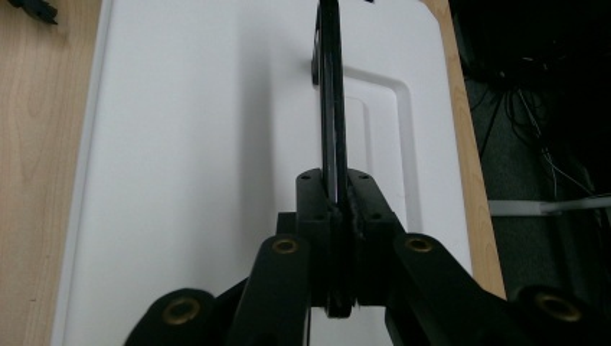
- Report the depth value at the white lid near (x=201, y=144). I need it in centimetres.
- 18.6 centimetres
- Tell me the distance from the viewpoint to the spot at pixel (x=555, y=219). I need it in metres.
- 1.501 metres
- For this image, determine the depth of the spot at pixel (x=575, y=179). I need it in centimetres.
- 155.1 centimetres
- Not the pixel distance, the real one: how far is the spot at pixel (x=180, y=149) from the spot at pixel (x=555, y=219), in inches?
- 73.1 inches
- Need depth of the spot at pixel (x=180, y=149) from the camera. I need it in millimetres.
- 181 millimetres
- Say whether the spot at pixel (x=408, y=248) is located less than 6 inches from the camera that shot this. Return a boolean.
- true
